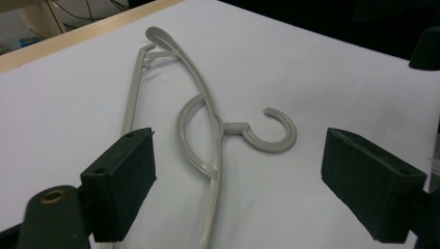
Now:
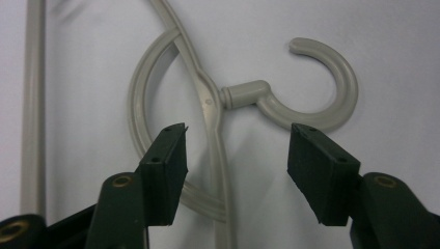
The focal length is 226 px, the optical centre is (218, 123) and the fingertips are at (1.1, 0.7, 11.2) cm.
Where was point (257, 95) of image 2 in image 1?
[243, 129]
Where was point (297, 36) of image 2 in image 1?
[269, 107]
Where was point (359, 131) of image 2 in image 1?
[295, 155]
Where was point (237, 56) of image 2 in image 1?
[236, 111]
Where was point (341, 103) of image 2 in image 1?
[287, 139]
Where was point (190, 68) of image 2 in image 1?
[210, 112]
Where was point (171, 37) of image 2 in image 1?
[203, 97]
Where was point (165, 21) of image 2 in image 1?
[201, 88]
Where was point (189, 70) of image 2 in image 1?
[209, 112]
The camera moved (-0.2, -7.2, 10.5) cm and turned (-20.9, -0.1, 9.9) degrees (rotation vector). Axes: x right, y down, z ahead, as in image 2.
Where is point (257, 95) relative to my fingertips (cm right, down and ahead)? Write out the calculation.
Match in image 1: (243, 129)
Lens distortion: small
Without the rotation = (243, 129) rotated by (20.9, 0.1, -9.9) degrees = (238, 39)
Disparity in y = 39 - 95 = -56 px
Pixels from centre = 39 - 123 = -84 px
Depth = (focal length * move down - pixels from centre * move ahead) / disparity = (226 * (-7.2) - (-84) * 10.5) / (-56) = (-1627.2 - (-882)) / (-56) = -745.2 / (-56) = 13.3 cm
Right of the camera = (x - centre x) * depth / focal length = (257 - 218) * 13.3 / 226 = 2.3 cm
Down from the camera = (y - centre y) * depth / focal length = (95 - 123) * 13.3 / 226 = -1.6 cm
From the fingertips = (right, down, depth) - fingertips = (2.3, -1.6, 13.3) - (1.1, 0.7, 11.2) = (1.2, -2.3, 2.1) cm
Is that point where the fingertips would close? no
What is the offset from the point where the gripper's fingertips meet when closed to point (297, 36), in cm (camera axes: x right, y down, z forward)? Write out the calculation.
Match in image 1: (269, 107)
Lens distortion: small
Without the rotation = (269, 107) rotated by (20.9, 0.1, -9.9) degrees = (263, 8)
Disparity in x = 263 - 297 = -34 px
Pixels from centre = 263 - 218 = 45 px
Depth = (focal length * move right - pixels from centre * move ahead) / disparity = (226 * (-0.2) - 45 * 10.5) / (-34) = (-45.2 - 472.5) / (-34) = -517.7 / (-34) = 15.2 cm
Right of the camera = (x - centre x) * depth / focal length = (297 - 218) * 15.2 / 226 = 5.3 cm
Down from the camera = (y - centre y) * depth / focal length = (36 - 123) * 15.2 / 226 = -5.9 cm
From the fingertips = (right, down, depth) - fingertips = (5.3, -5.9, 15.2) - (1.1, 0.7, 11.2) = (4.2, -6.6, 4.0) cm
Is that point where the fingertips would close? no
